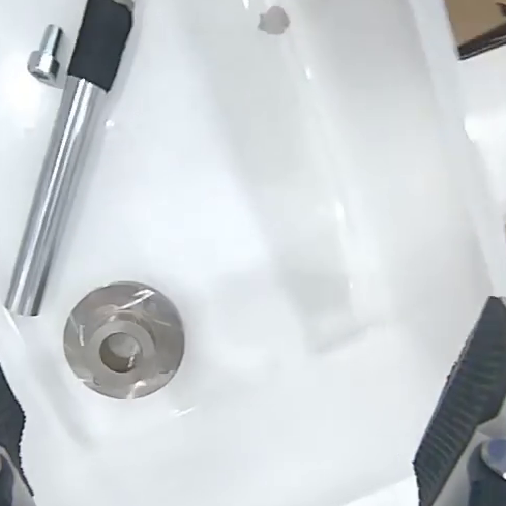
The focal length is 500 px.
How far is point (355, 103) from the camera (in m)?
0.226
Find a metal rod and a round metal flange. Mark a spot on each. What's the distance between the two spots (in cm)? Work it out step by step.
Metal rod: at (81, 107), depth ≈ 20.9 cm
Round metal flange: at (122, 334), depth ≈ 23.1 cm
Difference across the image ≈ 10.0 cm
Depth difference = 23.1 − 20.9 = 2.2 cm
Distance = √(difference across the image² + depth difference²) = √(10.0² + 2.2²) = 10.2 cm
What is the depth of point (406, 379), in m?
0.255
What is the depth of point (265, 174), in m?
0.234
